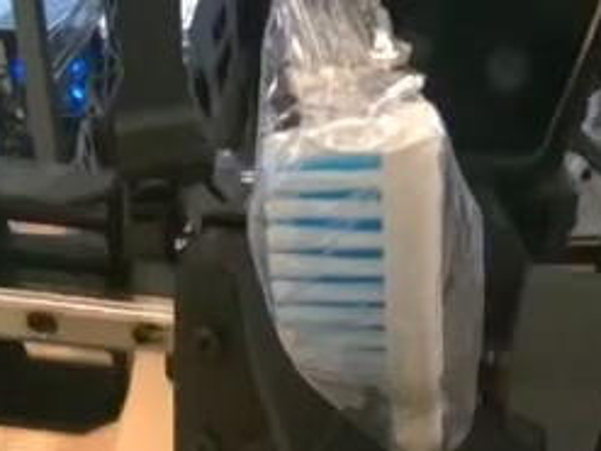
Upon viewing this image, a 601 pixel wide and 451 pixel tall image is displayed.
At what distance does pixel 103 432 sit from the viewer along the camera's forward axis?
478 mm

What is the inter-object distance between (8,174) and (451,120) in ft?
0.273

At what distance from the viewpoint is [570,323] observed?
0.427ft

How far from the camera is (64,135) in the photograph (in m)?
2.034

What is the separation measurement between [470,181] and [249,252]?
1.96 inches

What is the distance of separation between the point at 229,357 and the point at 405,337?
5.9cm

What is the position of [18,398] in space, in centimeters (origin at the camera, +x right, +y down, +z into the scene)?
(-6.0, 3.7, 17.0)

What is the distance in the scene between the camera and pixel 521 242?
0.154m

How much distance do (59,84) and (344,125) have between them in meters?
2.015

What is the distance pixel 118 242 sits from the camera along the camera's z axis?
6.25 inches

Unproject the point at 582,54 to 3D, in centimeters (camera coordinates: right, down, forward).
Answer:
(5.0, -3.0, 14.0)

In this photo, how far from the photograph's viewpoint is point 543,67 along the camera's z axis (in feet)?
0.468

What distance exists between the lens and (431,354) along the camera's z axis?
8.4cm

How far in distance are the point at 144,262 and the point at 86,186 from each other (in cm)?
2.4

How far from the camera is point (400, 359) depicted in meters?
0.085

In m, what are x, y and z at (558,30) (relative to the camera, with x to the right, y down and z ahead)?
(0.045, -0.034, 0.138)

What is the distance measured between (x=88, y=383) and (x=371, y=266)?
109mm

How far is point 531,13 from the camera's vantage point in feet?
0.445
